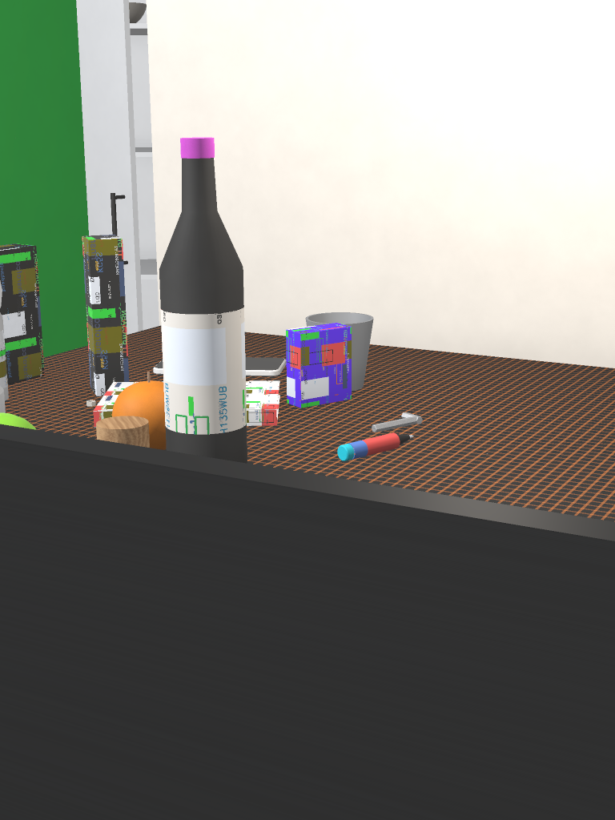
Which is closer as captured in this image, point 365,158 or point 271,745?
point 271,745

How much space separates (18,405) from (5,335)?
4.94 inches

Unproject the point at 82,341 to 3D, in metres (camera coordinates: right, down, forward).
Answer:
(-0.360, -0.110, 1.937)

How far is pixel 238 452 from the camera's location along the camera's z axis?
111.6 cm

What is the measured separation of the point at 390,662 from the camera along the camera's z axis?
19.18 inches

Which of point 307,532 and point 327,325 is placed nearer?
point 307,532

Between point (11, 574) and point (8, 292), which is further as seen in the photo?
point (8, 292)

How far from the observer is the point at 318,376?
1348 millimetres

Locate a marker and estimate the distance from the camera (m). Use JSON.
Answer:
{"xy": [371, 446], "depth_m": 1.157}

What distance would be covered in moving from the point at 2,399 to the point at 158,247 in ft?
1.96

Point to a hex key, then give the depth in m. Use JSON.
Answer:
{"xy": [398, 423], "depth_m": 1.260}

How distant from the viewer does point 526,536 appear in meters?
0.45

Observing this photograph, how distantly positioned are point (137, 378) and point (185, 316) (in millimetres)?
443

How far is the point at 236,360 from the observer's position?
1095 millimetres

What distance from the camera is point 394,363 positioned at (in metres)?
1.57

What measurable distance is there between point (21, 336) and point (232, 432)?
1.565ft

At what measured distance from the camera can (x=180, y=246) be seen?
1.07 m

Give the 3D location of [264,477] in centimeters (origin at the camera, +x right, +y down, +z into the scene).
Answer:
(-1.8, 2.8, 50.5)

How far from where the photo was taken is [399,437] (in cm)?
118.3
